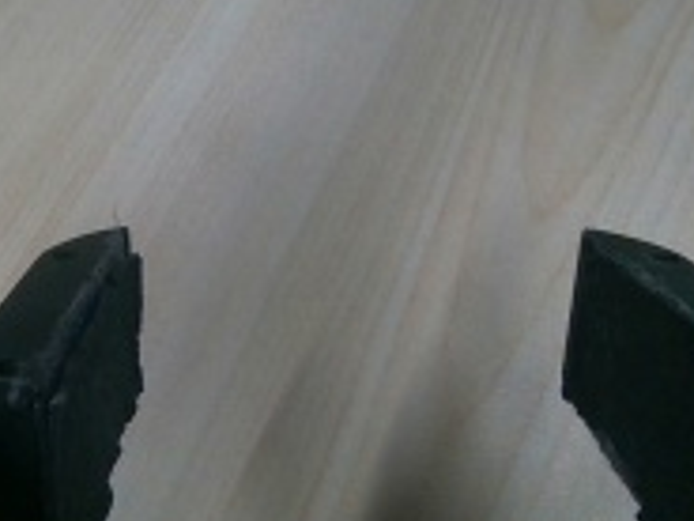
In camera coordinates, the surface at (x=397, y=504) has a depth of thirteen centimetres.
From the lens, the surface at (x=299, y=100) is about sixteen centimetres away.
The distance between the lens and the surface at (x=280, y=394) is fourteen centimetres.
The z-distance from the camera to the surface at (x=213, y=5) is seventeen centimetres.
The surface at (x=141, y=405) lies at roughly fourteen centimetres from the camera.
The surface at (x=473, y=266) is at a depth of fifteen centimetres.
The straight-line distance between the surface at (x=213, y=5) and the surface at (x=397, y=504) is eleven centimetres.
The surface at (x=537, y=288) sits fifteen centimetres from the camera.
